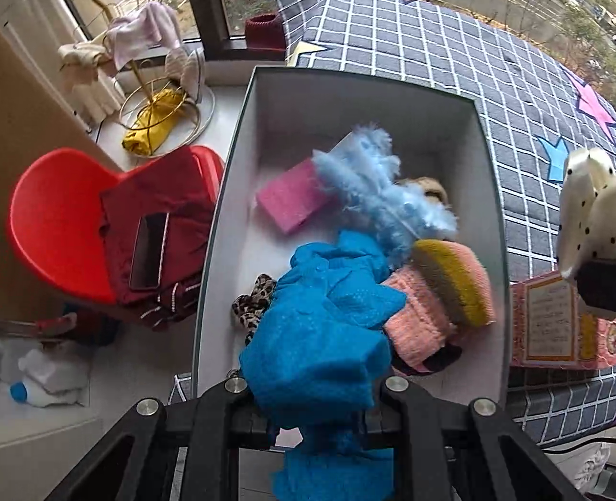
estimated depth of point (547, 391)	8.8 in
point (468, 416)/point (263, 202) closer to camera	point (468, 416)
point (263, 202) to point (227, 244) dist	2.6 in
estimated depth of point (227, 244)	8.2 in
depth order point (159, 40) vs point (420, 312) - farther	point (159, 40)
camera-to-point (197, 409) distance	2.6 in
